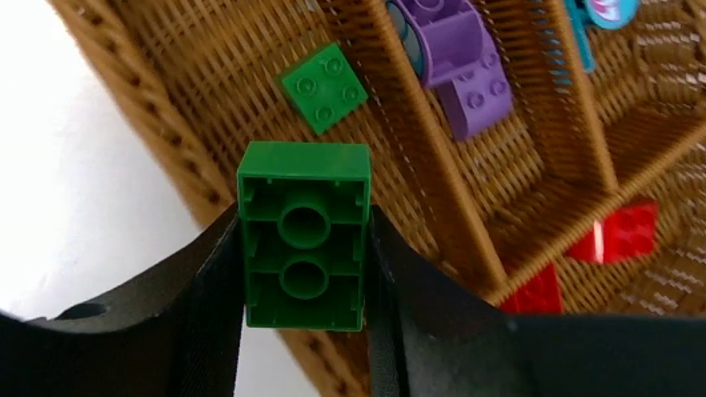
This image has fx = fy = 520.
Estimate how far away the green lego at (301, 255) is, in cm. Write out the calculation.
Actual size ~ 4.7 cm
Edges: (300, 327), (305, 142)
Size in pixels = sqrt((305 - 300)**2 + (327 - 142)**2) = 185 px
Depth = focal length * actual size / size in pixels = 520 * 4.7 / 185 = 13.2 cm
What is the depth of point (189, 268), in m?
0.095
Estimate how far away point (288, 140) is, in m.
0.255
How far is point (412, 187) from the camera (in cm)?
28.1
